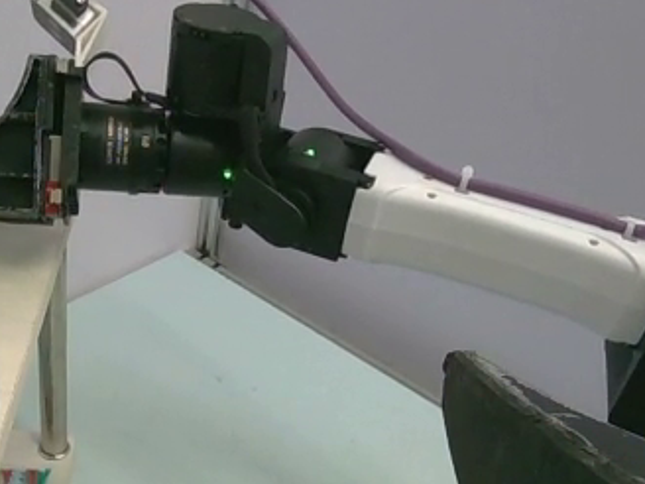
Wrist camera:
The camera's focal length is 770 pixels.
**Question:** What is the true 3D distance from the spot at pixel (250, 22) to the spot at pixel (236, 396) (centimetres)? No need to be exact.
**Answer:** roughly 56 centimetres

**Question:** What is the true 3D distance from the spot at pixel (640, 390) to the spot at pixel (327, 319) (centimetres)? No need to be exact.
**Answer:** roughly 71 centimetres

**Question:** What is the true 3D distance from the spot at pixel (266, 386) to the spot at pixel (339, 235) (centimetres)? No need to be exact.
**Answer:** roughly 51 centimetres

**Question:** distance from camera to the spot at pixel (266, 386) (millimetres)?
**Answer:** roughly 945 millimetres

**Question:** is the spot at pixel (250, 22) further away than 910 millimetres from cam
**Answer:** no

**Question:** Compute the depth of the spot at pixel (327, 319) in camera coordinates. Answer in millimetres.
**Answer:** roughly 1138 millimetres

